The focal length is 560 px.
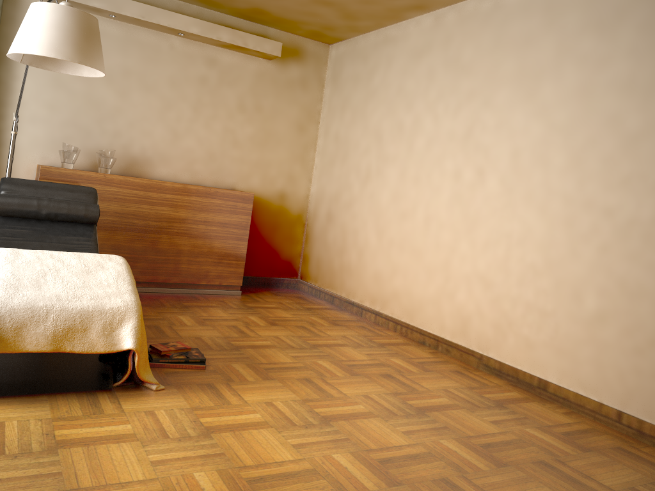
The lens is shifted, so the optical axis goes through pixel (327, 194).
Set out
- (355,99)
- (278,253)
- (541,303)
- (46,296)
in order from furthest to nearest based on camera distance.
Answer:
(278,253), (355,99), (541,303), (46,296)

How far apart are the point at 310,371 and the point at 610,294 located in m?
1.60

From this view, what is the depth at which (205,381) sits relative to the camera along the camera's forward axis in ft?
8.71

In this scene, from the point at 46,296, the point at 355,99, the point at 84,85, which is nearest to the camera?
the point at 46,296

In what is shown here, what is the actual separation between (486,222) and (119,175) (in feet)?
9.07

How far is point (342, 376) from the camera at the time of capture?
3023 millimetres

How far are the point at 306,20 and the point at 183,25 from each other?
105 cm

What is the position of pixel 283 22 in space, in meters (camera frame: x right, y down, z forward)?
(-0.40, -1.57, 5.15)

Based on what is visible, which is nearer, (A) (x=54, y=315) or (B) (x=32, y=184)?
(A) (x=54, y=315)

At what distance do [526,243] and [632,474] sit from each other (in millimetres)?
1367

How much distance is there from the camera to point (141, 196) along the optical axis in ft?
14.5

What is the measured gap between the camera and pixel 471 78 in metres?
3.91

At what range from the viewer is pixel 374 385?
9.63 feet

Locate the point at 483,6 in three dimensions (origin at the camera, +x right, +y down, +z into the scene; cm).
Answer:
(108, -129, 389)

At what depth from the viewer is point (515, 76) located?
11.7 feet

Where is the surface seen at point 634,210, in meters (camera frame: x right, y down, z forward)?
(1.53, 0.08, 2.81)

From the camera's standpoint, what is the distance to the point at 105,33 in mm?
4643

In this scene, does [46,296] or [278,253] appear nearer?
[46,296]

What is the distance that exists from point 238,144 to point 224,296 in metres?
1.43

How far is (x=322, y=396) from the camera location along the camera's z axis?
2.68m

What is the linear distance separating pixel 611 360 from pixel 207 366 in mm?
2029

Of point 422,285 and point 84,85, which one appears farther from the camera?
point 84,85

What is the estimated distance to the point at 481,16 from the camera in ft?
12.8
